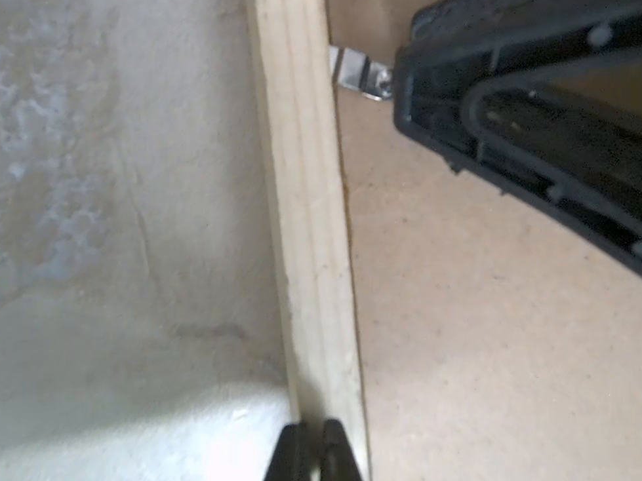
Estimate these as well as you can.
[INFO] the surface at (191, 398) distance from lens: 4.5 inches
[INFO] viewer distance to the surface at (598, 407): 5.5 inches
[INFO] the surface at (37, 351) camera distance: 4.1 inches
[INFO] the surface at (155, 248) observed depth: 4.2 inches
[INFO] Euclidean distance the surface at (598, 407) to the surface at (0, 236): 6.6 inches
